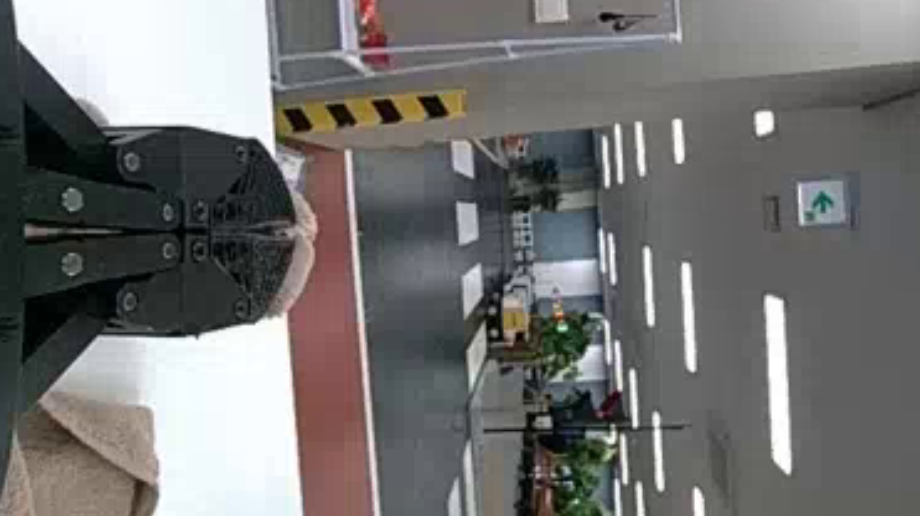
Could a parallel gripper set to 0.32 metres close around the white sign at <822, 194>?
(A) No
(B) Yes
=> (B)
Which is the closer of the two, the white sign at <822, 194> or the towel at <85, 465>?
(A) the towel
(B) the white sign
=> (A)
